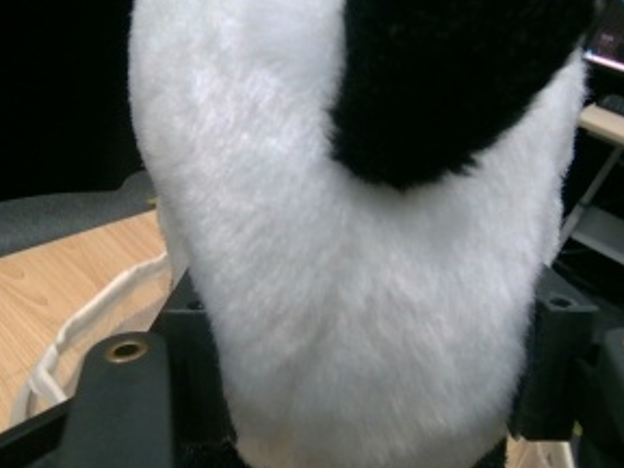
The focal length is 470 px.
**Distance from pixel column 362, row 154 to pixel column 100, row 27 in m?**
1.328 m

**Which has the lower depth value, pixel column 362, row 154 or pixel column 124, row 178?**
pixel column 362, row 154

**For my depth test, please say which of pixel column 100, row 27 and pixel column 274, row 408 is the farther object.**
pixel column 100, row 27

